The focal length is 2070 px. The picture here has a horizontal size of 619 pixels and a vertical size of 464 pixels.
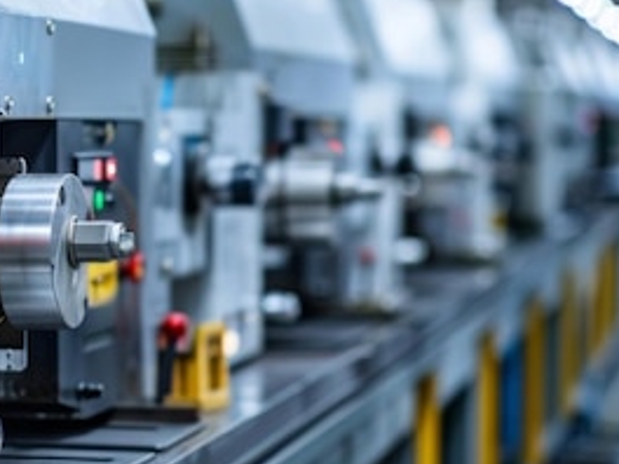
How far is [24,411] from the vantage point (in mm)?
3096

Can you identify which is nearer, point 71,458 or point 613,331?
point 71,458

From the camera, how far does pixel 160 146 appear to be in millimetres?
3540

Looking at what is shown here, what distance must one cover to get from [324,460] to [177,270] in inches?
21.9

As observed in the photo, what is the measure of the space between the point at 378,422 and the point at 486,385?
6.60 feet

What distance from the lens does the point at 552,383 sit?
879 cm

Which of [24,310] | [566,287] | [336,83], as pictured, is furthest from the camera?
[566,287]

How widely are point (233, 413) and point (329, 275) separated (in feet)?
5.45

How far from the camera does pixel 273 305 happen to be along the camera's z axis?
15.0ft

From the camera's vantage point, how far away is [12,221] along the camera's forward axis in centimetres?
255

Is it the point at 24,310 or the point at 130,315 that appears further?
the point at 130,315

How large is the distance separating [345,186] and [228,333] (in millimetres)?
660

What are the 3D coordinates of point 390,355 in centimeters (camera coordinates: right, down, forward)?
(18, 28, 467)

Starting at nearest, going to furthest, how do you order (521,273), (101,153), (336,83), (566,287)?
(101,153) → (336,83) → (521,273) → (566,287)

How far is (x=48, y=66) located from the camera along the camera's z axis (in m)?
3.00

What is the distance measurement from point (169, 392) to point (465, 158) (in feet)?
10.4

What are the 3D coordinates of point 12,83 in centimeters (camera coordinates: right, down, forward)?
(-41, -21, 284)

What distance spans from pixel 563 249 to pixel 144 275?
5670mm

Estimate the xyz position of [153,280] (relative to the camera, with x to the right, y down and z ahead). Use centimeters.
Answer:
(-26, 8, 345)

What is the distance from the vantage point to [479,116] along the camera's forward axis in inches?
314

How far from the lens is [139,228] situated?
11.2 feet

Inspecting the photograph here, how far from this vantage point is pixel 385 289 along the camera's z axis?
217 inches
